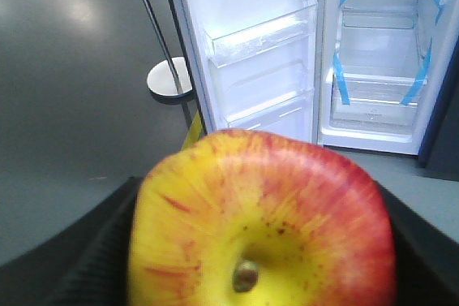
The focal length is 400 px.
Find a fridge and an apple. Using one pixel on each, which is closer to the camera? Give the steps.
Fridge: pixel (319, 30), depth ≈ 106.7 cm
Apple: pixel (255, 221), depth ≈ 8.9 cm
Comparison: 8.9 < 106.7
Answer: apple
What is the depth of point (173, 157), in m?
0.10
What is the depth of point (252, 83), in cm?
109.7
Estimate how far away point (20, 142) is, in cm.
176.7
